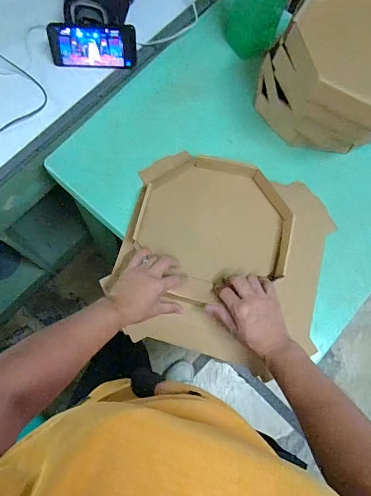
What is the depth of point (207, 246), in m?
0.577
